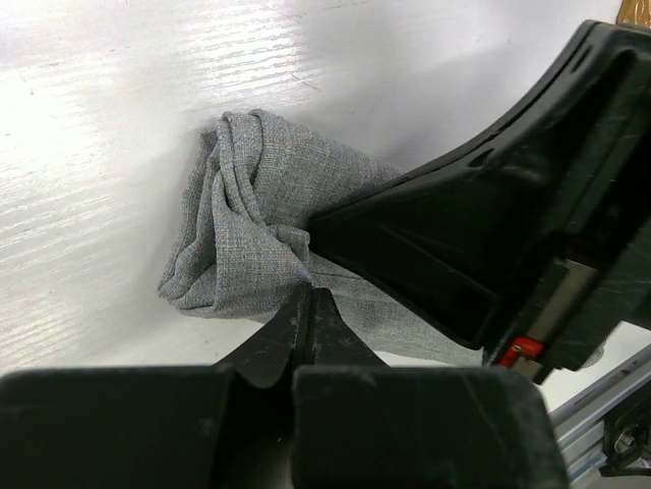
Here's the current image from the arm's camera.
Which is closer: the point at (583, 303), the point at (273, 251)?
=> the point at (583, 303)
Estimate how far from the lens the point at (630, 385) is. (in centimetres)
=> 37.0 cm
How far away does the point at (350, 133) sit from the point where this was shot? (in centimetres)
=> 17.9 cm
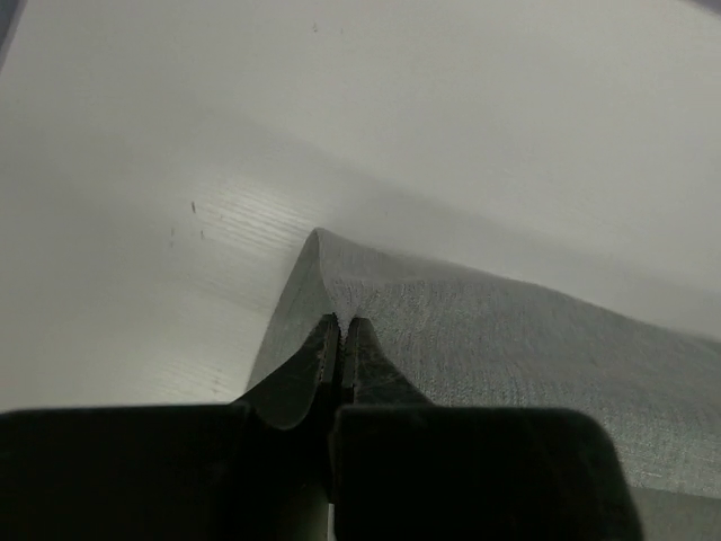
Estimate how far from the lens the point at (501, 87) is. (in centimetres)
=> 33.5 cm
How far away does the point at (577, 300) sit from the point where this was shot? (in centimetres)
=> 34.6 cm
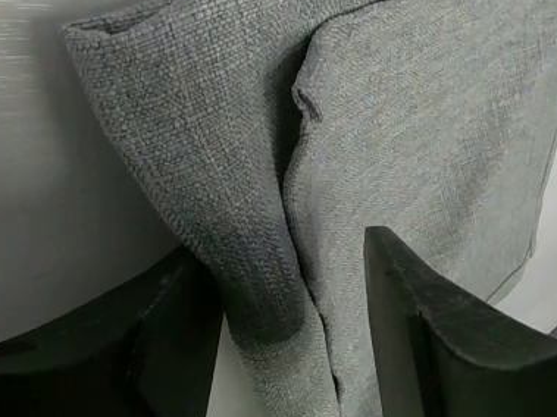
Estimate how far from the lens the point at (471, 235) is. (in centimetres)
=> 25.7 cm
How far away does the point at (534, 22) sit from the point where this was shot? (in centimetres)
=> 21.0 cm
